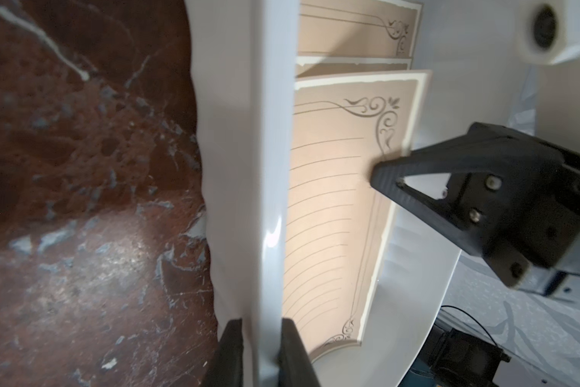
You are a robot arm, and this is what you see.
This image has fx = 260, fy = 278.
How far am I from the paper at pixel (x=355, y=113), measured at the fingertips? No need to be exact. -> roughly 13 centimeters
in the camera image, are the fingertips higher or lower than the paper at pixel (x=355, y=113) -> lower
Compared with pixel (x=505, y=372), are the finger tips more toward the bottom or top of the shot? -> top
